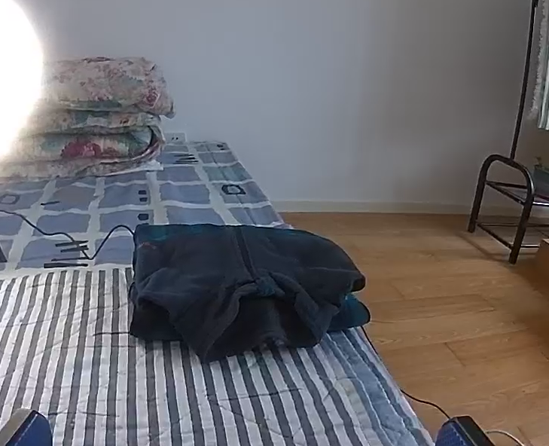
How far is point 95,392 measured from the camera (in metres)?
0.457

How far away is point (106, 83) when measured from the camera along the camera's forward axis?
3.731ft

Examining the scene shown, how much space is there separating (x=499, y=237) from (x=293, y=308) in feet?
5.457

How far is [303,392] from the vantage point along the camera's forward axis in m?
0.482

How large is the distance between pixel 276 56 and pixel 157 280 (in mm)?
1407

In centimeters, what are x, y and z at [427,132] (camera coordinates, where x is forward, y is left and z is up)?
(202.3, -69.3, 42.0)

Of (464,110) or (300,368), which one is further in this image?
(464,110)

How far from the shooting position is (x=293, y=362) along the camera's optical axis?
52.7 centimetres

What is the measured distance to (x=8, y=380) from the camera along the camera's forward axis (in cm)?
44.4

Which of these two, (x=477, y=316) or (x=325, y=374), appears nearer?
(x=325, y=374)

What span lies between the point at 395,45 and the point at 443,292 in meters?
1.046

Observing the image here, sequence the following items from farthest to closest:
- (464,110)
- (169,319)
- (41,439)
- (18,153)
1. (464,110)
2. (18,153)
3. (169,319)
4. (41,439)

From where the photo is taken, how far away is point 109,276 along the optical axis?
0.692 meters

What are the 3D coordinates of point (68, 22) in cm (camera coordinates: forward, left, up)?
(148.2, 72.5, 75.2)

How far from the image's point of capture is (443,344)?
1.161 metres

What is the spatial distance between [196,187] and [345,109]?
3.053 ft

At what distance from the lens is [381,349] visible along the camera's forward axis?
111.8cm
